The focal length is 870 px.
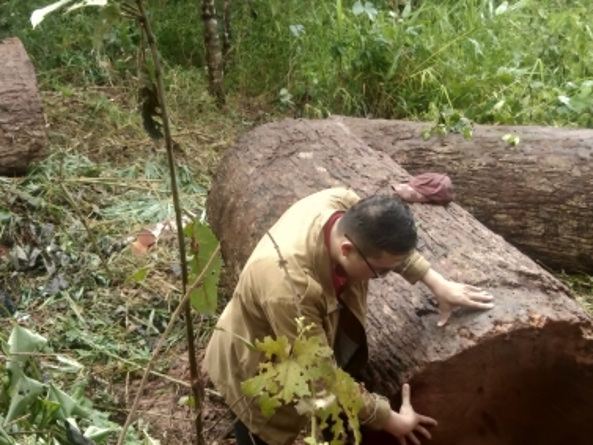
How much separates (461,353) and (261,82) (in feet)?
16.0

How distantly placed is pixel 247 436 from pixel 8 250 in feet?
7.44

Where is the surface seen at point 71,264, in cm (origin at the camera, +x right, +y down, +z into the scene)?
(-121, 23, 463)

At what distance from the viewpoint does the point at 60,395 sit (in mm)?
2412

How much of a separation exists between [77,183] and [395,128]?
199 centimetres

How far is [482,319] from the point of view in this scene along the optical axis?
2797 millimetres

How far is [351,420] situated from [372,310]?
4.75ft

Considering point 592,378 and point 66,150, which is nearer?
point 592,378

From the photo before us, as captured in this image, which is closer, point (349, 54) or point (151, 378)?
point (151, 378)

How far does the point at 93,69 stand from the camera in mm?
6882

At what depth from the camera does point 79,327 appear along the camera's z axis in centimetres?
416

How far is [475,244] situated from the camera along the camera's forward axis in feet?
10.8

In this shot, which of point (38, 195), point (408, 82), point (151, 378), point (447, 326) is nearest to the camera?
point (447, 326)

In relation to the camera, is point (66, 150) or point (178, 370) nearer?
point (178, 370)

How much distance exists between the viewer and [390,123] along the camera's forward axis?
5.13m

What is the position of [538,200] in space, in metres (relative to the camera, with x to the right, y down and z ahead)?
(1.29, -0.12, 4.67)

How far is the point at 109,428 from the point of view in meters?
2.86

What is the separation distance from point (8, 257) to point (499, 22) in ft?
13.9

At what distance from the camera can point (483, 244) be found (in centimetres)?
329

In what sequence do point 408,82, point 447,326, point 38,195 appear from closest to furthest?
point 447,326 → point 38,195 → point 408,82

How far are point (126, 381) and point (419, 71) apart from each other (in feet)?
11.0

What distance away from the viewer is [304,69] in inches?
267

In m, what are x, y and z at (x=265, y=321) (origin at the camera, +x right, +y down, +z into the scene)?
(-0.10, 0.32, 2.81)
